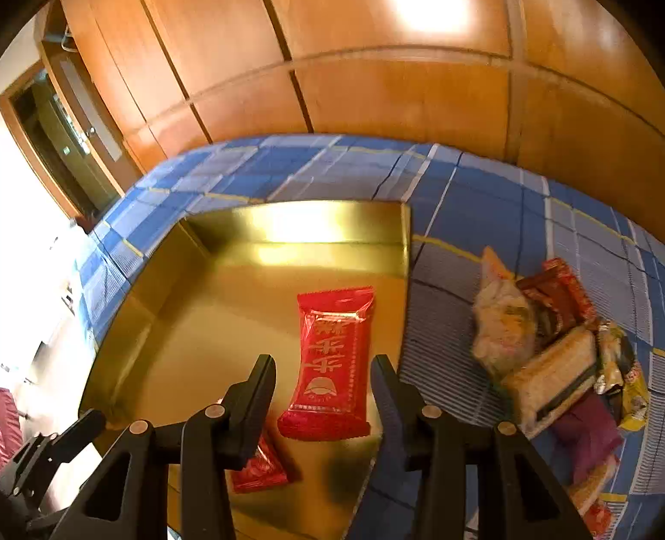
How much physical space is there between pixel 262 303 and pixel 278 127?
462 millimetres

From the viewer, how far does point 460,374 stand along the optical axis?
160mm

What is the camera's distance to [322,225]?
0.25 m

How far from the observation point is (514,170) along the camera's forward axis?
0.29 m

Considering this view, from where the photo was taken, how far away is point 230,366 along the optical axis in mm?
204

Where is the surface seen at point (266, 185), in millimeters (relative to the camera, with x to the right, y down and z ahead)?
(-98, -130, 377)

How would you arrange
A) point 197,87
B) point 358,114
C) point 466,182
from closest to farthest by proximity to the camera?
point 466,182, point 358,114, point 197,87

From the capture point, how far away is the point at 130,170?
171.1cm

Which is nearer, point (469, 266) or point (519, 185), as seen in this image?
point (469, 266)

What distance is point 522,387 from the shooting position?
0.12 metres

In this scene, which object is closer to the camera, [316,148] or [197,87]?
[316,148]

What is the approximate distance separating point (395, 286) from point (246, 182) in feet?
1.02

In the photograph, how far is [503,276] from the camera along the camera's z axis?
0.16 metres

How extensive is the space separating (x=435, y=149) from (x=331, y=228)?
230mm

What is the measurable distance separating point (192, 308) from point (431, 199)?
290mm

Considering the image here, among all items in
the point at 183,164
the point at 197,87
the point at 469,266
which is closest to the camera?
the point at 469,266

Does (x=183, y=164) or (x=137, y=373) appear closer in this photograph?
(x=137, y=373)

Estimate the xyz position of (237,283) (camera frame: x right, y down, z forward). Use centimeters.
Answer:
(-9.9, 1.3, 26.4)

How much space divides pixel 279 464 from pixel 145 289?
9.37 inches

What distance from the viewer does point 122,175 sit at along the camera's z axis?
1.54 m

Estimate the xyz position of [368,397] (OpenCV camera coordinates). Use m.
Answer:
(0.025, 0.084, 0.161)

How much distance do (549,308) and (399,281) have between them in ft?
0.43

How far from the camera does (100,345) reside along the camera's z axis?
0.19 m
